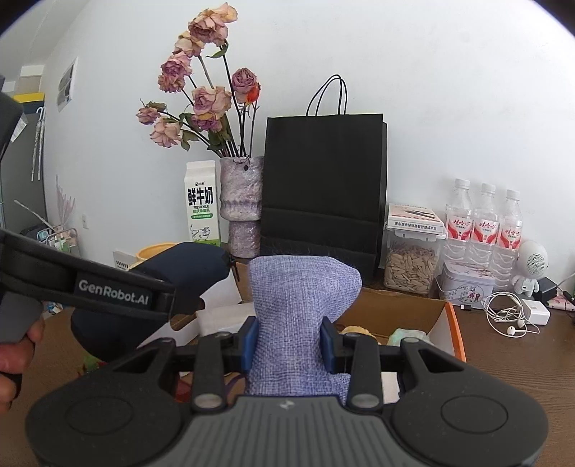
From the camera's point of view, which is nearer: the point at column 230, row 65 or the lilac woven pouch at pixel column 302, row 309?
lilac woven pouch at pixel column 302, row 309
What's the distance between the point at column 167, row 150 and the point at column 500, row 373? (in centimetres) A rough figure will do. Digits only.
104
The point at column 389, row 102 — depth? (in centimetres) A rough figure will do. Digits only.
48
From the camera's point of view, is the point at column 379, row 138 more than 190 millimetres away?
yes
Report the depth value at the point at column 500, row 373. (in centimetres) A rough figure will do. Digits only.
25
